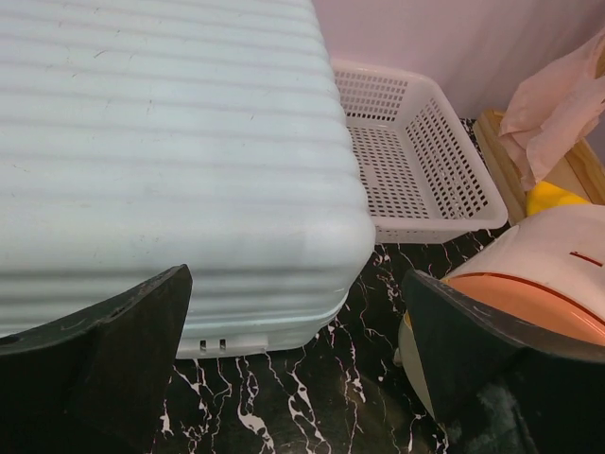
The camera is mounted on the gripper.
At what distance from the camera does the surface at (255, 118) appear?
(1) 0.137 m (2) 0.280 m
2
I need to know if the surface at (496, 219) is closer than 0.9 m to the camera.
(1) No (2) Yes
2
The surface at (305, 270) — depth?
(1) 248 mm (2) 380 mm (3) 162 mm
1
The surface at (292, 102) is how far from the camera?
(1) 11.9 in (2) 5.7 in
1
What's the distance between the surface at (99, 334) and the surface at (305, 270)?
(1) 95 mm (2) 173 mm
2
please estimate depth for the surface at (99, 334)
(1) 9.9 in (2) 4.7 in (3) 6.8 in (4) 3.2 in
4
